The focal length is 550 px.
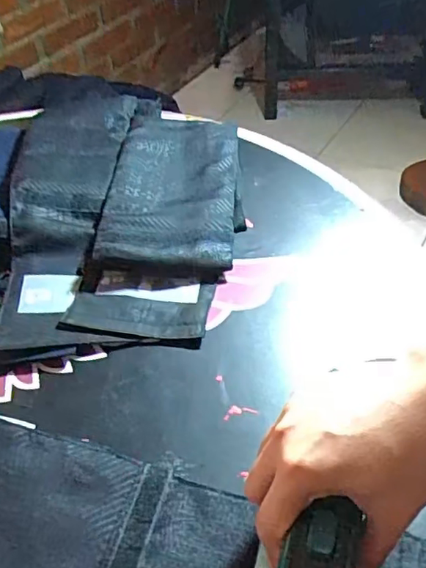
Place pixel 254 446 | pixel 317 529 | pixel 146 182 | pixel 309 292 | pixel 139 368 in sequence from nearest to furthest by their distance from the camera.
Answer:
pixel 317 529, pixel 254 446, pixel 139 368, pixel 309 292, pixel 146 182

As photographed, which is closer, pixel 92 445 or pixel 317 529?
pixel 317 529

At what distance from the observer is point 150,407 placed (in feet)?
1.552

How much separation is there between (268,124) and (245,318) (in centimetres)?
147.7

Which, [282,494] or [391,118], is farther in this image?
[391,118]

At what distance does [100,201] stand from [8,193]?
105 millimetres

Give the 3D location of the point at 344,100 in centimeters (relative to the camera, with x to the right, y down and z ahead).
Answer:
(43.4, -60.9, 184.8)

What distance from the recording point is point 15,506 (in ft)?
1.307

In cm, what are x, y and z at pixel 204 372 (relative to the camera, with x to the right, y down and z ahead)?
(-0.7, 7.9, 49.1)

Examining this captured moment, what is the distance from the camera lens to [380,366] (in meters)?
0.426

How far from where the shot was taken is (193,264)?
0.562 metres

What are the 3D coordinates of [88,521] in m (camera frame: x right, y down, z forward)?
(-0.088, 0.168, 0.388)

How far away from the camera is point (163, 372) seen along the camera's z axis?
1.630ft

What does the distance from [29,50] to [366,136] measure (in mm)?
1070

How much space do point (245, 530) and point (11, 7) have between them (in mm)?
1652

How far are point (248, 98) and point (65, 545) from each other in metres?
1.749

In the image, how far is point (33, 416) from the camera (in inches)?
18.50

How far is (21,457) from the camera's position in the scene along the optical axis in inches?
16.72

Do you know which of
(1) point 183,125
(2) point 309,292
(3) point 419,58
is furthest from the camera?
(3) point 419,58

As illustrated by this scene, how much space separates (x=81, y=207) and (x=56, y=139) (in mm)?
143

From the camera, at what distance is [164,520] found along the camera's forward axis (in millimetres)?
392

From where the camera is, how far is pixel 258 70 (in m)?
2.197

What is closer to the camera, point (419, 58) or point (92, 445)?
point (92, 445)
